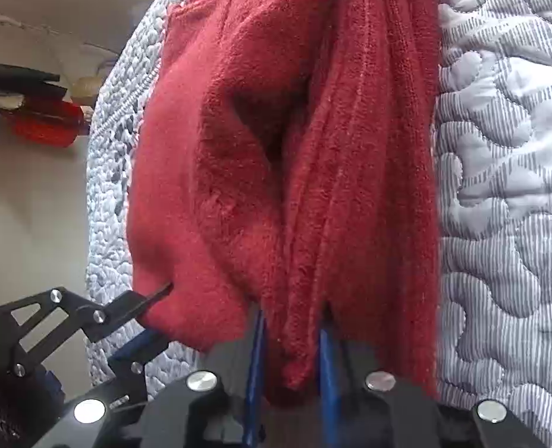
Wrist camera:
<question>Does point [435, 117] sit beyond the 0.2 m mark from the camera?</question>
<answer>Nope.</answer>
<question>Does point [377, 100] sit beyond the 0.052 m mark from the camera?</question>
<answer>Yep.</answer>
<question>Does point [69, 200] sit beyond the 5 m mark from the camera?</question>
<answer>Nope.</answer>
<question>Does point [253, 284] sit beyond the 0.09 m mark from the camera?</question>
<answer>Yep.</answer>
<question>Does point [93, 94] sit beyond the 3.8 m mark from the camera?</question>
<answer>Nope.</answer>
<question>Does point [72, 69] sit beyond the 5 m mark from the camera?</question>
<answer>Nope.</answer>
